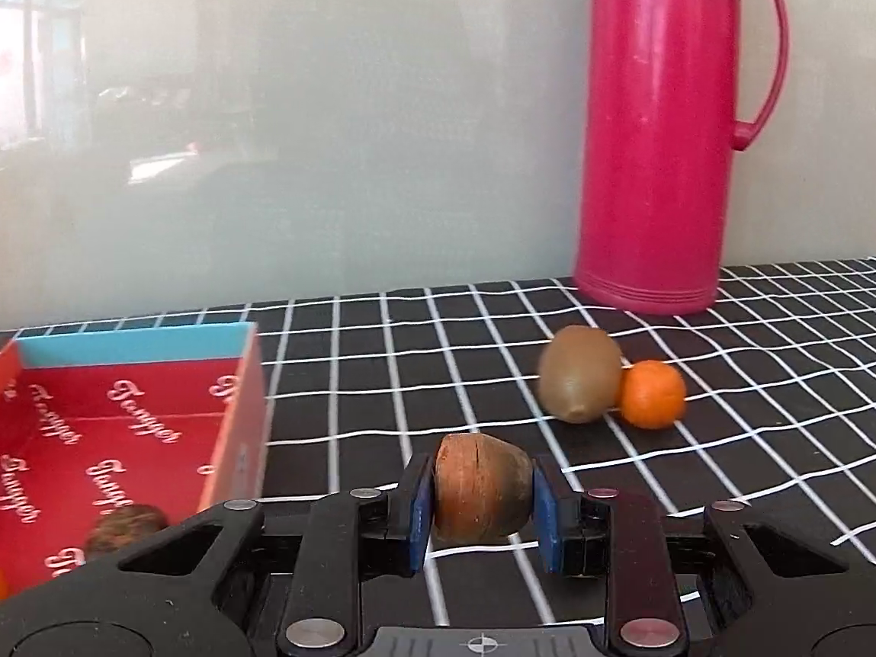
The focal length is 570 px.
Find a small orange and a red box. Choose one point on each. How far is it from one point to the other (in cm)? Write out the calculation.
Small orange: pixel (651, 392), depth ~ 29.8 cm
Red box: pixel (102, 415), depth ~ 28.9 cm
Gap in the image plane ~ 32.3 cm
Depth gap = 29.8 - 28.9 = 0.9 cm
Total distance = sqrt(gap in the image plane**2 + depth gap**2) = sqrt(32.3**2 + 0.9**2) = 32.3 cm
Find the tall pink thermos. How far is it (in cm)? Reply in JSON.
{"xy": [665, 110], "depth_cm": 39.8}
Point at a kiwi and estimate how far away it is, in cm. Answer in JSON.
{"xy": [579, 373], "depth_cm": 30.0}
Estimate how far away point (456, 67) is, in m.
0.457
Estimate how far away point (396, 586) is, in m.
0.209
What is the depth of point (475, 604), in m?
0.202
